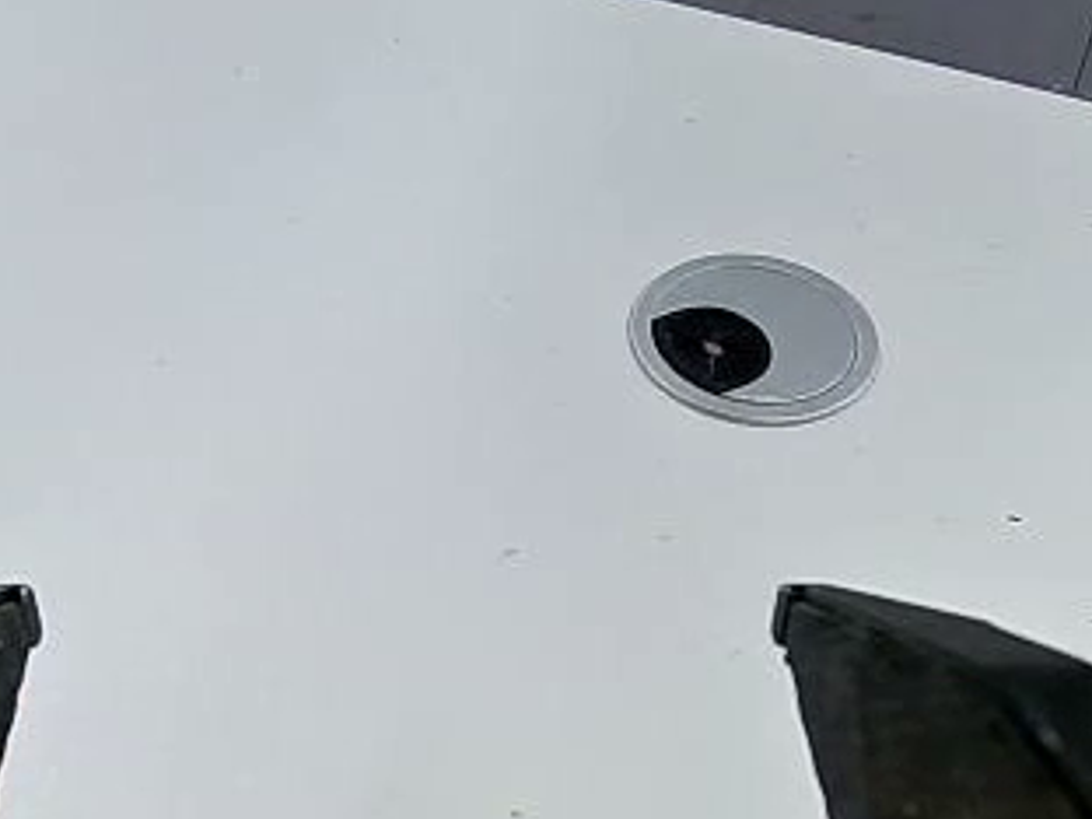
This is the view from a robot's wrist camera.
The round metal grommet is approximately 6 cm in width.
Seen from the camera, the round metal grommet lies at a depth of 26 cm.
